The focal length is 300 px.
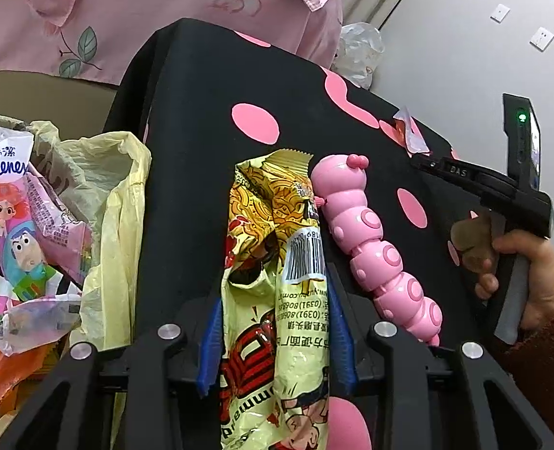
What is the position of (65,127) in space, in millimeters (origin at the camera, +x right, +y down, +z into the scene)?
(-461, -203, 502)

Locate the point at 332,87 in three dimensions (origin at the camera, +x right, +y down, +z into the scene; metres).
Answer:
(0.068, -0.166, 0.328)

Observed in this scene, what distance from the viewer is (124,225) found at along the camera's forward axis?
12.9 cm

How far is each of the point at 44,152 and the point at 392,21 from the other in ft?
7.32

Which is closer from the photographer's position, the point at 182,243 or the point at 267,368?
the point at 267,368

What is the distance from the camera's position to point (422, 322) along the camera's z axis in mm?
158

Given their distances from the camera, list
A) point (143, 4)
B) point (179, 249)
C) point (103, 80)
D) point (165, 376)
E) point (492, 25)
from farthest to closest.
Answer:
point (492, 25)
point (103, 80)
point (143, 4)
point (179, 249)
point (165, 376)

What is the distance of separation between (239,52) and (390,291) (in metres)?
0.26

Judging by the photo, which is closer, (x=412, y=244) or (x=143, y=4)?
(x=412, y=244)

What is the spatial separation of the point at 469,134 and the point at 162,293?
1.16m

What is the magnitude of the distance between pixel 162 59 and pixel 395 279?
27.7 cm

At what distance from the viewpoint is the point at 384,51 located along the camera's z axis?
1645mm

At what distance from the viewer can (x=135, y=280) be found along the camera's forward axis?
122 mm

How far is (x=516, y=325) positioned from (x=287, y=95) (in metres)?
0.30

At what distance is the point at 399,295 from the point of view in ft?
0.52

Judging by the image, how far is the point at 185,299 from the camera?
0.12 metres

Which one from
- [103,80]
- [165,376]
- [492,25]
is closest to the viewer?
[165,376]

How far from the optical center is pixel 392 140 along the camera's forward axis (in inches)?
13.08

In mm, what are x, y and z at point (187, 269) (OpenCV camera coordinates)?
(-40, 21, 130)

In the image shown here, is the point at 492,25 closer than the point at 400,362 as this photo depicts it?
No

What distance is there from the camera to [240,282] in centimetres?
11.2

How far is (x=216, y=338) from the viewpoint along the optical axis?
8.5 centimetres

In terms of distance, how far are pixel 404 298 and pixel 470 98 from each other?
1152 mm
